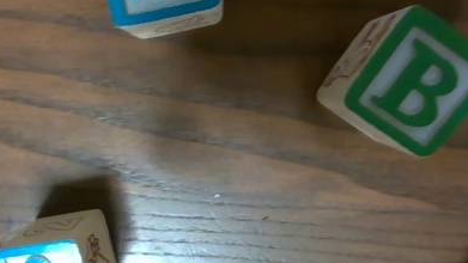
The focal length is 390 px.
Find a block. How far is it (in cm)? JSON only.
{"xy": [165, 2], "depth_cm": 10.1}
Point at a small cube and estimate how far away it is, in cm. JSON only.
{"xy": [56, 260], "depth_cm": 12.5}
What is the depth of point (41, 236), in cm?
13.1
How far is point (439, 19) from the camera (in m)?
0.096
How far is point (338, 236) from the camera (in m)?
0.144
